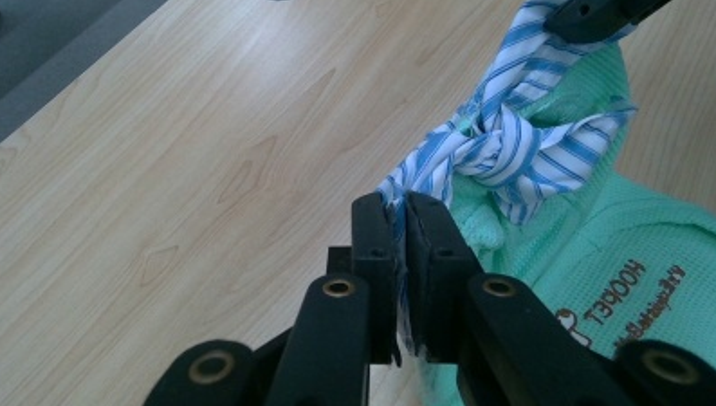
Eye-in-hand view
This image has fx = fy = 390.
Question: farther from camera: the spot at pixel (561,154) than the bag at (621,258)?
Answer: No

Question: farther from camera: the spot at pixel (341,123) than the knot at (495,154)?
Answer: Yes

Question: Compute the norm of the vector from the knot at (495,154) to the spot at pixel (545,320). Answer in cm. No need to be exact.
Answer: 5 centimeters

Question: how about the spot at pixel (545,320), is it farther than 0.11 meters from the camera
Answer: No

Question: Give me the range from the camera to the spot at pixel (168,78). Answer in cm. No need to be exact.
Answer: 31 centimeters

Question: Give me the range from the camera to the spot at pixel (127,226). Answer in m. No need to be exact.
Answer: 0.26 meters

